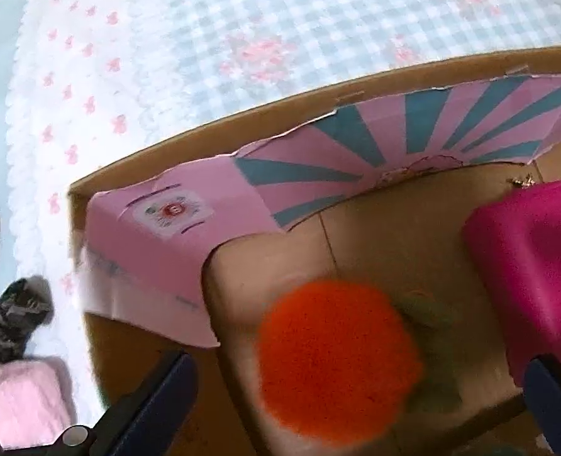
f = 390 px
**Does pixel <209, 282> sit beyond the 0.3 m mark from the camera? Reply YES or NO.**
NO

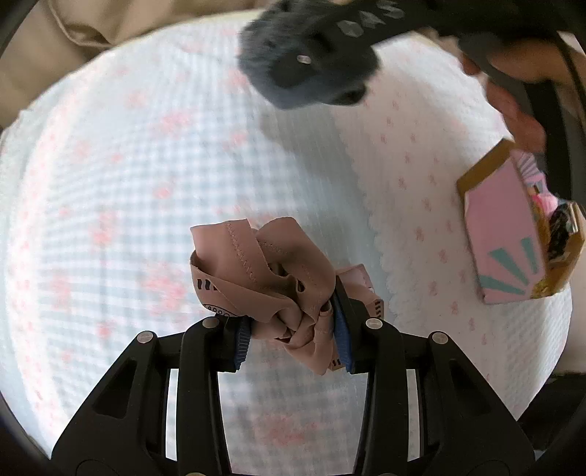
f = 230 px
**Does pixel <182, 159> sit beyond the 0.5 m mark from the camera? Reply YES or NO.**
NO

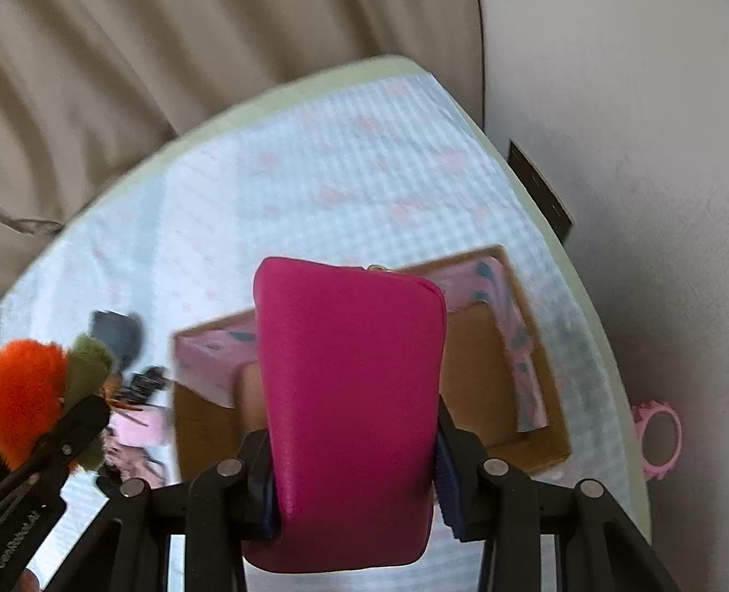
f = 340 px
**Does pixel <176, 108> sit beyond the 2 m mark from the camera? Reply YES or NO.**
NO

